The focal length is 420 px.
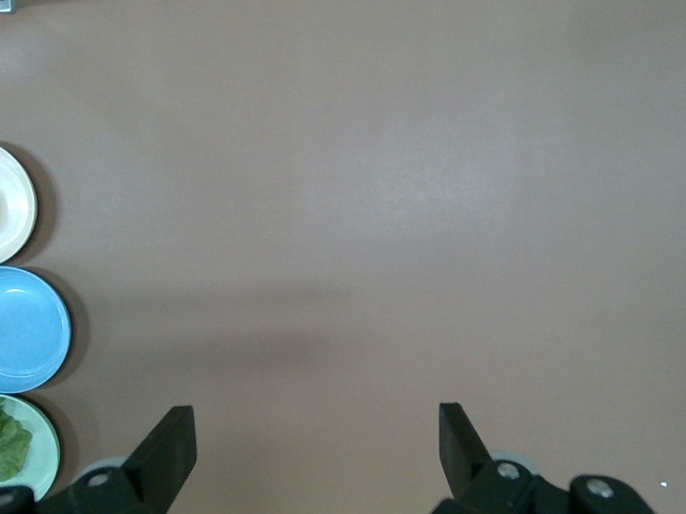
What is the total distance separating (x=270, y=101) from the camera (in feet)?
2.032

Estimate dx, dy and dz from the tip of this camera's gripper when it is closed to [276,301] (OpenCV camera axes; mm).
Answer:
(-96, 6, 476)

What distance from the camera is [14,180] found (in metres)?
0.621

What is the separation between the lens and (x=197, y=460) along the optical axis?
2.167ft

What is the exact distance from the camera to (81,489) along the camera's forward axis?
0.326 feet

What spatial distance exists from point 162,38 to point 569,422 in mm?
856

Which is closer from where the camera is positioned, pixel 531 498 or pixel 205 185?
pixel 531 498

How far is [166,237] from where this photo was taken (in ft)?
2.094

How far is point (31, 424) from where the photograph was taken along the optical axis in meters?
0.643

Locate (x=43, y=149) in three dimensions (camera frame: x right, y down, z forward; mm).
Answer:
(-467, -169, 635)

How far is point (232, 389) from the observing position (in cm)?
65.1

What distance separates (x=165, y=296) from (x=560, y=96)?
0.667 metres

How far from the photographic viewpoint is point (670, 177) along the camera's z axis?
60.8cm

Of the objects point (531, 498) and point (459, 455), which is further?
point (459, 455)

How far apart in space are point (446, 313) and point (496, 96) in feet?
1.084

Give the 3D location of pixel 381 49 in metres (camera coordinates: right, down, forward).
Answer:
(0.052, -0.309, 0.609)

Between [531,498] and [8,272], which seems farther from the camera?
[8,272]

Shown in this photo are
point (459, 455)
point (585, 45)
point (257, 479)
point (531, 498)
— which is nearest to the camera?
point (531, 498)

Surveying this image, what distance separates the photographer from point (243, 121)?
62.3cm

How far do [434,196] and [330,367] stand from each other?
0.306 meters

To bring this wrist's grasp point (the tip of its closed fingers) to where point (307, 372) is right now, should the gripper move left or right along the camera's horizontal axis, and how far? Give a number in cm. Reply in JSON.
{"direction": "left", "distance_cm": 4.9}

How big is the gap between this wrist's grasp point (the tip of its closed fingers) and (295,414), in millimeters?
525

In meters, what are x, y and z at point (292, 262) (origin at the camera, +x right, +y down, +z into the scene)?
(-0.082, 0.006, 0.635)

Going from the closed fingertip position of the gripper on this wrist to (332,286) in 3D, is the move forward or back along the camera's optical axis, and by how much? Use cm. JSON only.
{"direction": "forward", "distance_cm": 47.1}

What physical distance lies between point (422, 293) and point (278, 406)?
28.7 centimetres

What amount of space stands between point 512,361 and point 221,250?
0.479 meters

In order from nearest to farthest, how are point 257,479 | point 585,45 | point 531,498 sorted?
1. point 531,498
2. point 585,45
3. point 257,479
